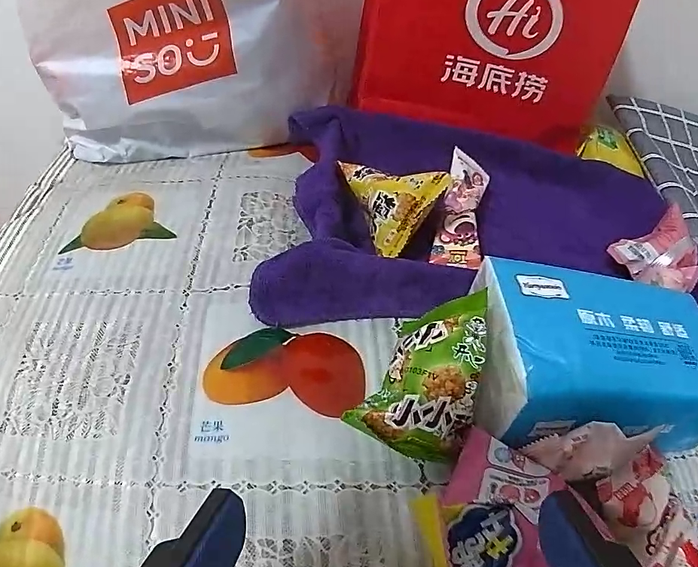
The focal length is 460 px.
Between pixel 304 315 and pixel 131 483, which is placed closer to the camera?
pixel 131 483

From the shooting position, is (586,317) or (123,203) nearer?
(586,317)

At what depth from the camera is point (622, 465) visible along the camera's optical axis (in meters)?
0.17

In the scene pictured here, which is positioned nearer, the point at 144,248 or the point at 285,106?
the point at 144,248

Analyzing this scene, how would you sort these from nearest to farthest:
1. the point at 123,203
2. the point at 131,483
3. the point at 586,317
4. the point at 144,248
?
the point at 131,483, the point at 586,317, the point at 144,248, the point at 123,203

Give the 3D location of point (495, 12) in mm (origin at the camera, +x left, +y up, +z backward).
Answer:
(-112, 232, -324)

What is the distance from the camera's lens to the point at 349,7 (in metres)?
0.42

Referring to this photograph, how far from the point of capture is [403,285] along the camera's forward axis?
24.9 centimetres

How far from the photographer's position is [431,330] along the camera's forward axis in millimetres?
199

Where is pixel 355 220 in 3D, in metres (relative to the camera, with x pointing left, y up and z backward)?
(-0.003, 0.040, -0.291)

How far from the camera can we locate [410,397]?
181 millimetres

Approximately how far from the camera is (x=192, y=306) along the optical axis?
0.25 m

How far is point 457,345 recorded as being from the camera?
0.19 meters

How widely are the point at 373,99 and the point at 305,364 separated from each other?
0.26 metres

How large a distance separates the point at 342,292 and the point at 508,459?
122mm

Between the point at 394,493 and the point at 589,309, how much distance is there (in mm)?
129

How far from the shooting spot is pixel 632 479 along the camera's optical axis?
0.560 ft

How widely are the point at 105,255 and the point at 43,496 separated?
163 millimetres

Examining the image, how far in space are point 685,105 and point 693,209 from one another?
9.57 inches

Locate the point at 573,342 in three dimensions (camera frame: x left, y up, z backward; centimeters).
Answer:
(-10.0, -2.3, -18.8)

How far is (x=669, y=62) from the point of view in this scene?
1.476 ft

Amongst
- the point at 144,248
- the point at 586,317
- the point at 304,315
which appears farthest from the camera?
the point at 144,248

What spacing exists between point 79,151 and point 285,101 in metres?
0.19
